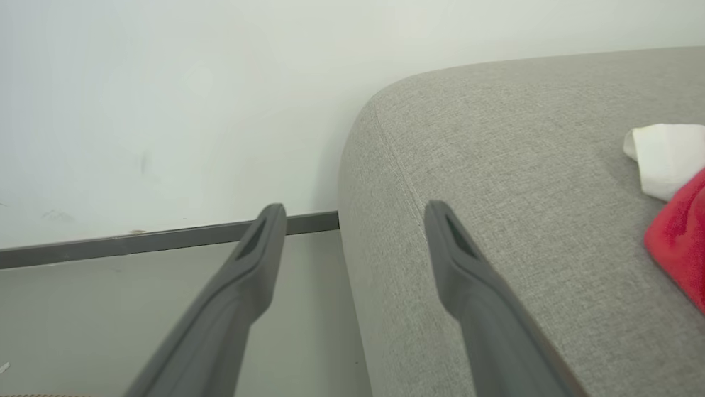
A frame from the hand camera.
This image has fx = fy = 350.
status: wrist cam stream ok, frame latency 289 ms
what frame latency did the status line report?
Frame latency was reported as 289 ms.
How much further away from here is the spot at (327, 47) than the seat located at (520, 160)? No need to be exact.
20 centimetres
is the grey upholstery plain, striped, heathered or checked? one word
Heathered
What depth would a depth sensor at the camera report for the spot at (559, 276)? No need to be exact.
18 centimetres
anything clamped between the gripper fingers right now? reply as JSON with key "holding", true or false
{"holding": false}
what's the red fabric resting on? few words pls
a grey upholstered surface
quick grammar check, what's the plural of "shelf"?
The plural of "shelf" is "shelves".
